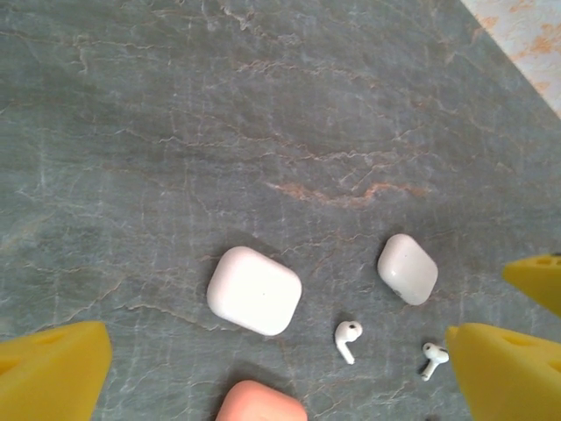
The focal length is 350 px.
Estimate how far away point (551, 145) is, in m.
0.485
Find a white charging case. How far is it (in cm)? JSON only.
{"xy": [254, 293], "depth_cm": 20.8}
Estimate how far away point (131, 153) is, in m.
0.198
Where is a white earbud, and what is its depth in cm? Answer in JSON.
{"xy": [347, 332], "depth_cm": 25.2}
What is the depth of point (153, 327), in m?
0.196
